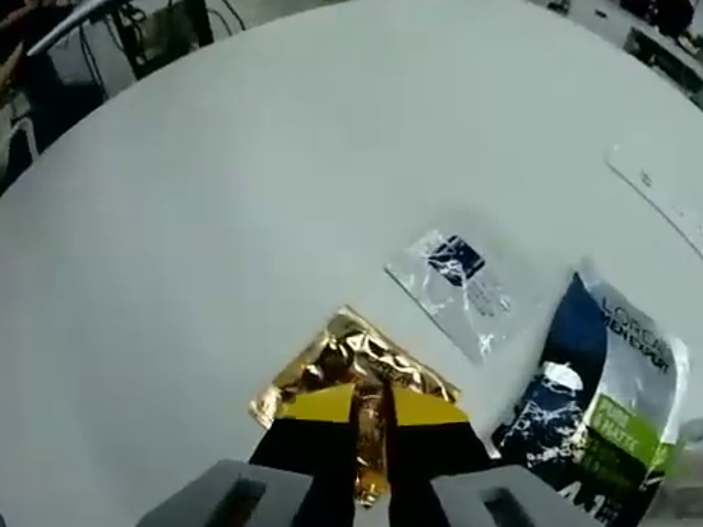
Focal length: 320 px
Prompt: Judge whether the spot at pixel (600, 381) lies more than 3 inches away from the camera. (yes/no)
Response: Yes.

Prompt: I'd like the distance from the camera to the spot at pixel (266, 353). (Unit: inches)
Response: 5 inches.

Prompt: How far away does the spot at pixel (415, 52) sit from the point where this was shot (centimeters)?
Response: 28 centimeters.

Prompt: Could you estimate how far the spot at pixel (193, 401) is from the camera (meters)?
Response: 0.12 meters.

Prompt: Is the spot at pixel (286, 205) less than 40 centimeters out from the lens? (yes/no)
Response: Yes.

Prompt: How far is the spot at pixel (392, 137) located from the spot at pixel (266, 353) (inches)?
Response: 6 inches.

